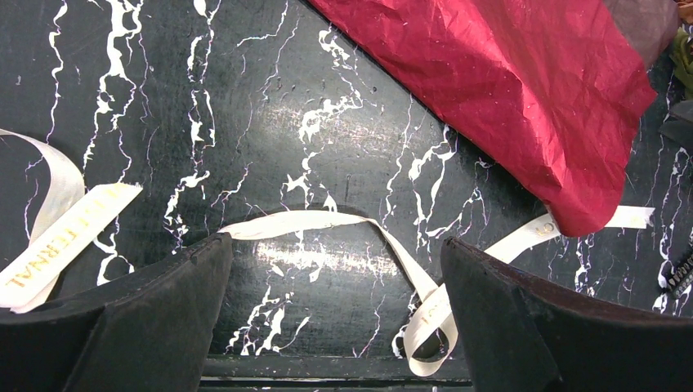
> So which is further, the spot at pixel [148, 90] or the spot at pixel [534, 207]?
the spot at pixel [534, 207]
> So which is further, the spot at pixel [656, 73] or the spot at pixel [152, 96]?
the spot at pixel [656, 73]
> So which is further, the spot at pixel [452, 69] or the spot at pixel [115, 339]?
the spot at pixel [452, 69]
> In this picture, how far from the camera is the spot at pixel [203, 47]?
11 inches
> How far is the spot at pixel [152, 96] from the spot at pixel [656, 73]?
21 inches
